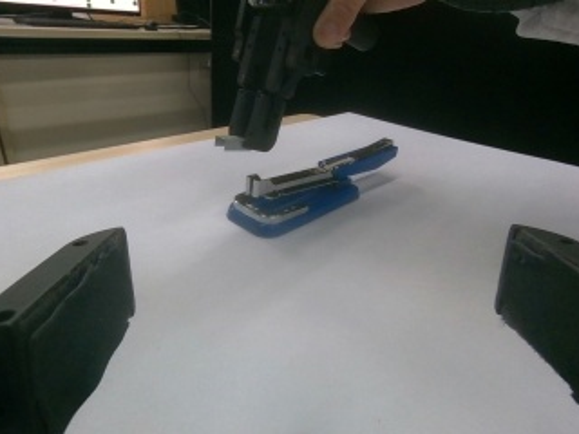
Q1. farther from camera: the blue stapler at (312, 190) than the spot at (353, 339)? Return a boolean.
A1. true

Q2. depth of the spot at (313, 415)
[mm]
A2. 172 mm

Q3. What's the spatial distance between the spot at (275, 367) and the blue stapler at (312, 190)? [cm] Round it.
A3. 19 cm

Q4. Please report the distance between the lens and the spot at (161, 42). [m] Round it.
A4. 1.49 m

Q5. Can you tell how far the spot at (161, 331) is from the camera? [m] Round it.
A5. 0.21 m

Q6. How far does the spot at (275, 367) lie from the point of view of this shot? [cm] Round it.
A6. 19 cm

